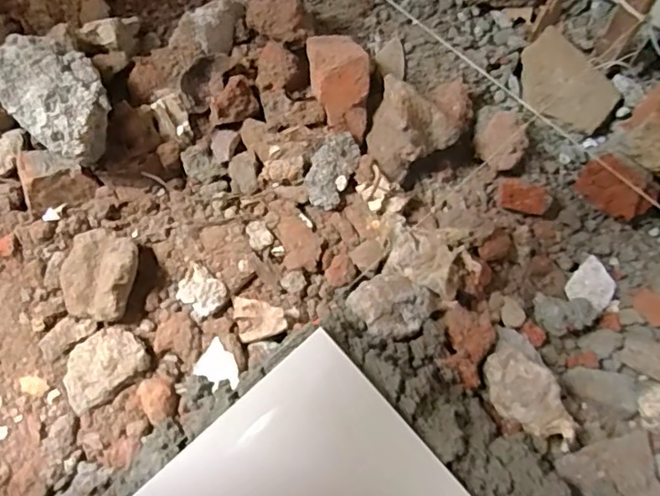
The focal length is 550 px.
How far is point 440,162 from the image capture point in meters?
0.481

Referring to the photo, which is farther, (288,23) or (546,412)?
(288,23)

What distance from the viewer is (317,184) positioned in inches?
17.51

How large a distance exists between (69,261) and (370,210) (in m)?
0.240

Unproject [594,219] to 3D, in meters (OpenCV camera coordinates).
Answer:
(0.226, -0.024, 0.474)

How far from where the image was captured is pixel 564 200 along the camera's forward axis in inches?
18.76

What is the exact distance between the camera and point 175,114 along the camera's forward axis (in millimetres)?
460

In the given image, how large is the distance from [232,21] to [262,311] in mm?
263

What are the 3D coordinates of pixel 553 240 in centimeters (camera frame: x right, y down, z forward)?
(18.9, -0.7, 47.0)

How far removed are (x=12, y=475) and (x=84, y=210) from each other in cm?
20.5

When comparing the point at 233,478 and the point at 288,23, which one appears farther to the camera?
the point at 288,23

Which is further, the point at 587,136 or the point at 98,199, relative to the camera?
the point at 587,136

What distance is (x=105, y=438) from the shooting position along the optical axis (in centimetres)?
42.2

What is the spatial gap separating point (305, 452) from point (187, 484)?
8.1 centimetres

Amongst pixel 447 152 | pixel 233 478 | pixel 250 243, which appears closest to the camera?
pixel 233 478

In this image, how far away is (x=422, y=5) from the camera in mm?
535

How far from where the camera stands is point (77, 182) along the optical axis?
0.448 meters

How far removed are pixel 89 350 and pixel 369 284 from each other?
225 millimetres

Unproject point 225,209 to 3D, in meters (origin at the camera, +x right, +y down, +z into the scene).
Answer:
(-0.085, -0.032, 0.454)

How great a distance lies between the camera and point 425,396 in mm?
391

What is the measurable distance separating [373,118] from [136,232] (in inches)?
8.61

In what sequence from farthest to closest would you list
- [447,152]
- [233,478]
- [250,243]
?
[447,152], [250,243], [233,478]

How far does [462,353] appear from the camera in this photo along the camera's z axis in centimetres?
42.9
